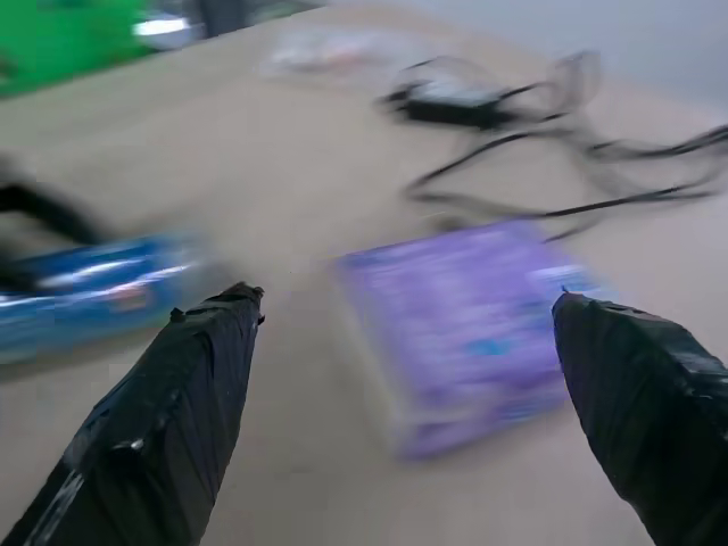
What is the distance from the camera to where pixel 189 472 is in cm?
6.4

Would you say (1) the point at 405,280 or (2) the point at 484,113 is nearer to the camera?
(1) the point at 405,280

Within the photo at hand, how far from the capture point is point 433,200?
364 mm

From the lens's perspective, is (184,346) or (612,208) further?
(612,208)

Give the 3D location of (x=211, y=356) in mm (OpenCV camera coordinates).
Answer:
(-23, 13, 71)

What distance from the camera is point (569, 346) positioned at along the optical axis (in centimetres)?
9.3

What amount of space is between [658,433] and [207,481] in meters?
0.07

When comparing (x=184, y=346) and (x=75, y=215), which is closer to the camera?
(x=184, y=346)

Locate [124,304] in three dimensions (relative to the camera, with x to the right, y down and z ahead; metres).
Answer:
(-0.127, 0.017, 0.243)

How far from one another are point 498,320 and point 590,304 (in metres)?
0.12

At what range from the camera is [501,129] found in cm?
44.5

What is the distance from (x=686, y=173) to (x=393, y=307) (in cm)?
34.8

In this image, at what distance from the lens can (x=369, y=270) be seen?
0.733 feet

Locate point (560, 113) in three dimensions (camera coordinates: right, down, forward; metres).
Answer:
(0.212, -0.167, 0.466)

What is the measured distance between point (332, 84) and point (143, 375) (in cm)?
50.9

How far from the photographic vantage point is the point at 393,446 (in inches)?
8.39

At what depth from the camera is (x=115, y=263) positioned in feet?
0.80

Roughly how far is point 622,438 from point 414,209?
0.29 metres

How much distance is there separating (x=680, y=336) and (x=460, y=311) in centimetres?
13.3

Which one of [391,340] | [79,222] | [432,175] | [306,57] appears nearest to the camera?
[391,340]

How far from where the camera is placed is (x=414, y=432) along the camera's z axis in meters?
0.19

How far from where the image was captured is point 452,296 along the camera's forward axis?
211 millimetres

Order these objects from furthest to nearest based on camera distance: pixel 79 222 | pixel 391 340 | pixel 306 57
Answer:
pixel 306 57 > pixel 79 222 > pixel 391 340
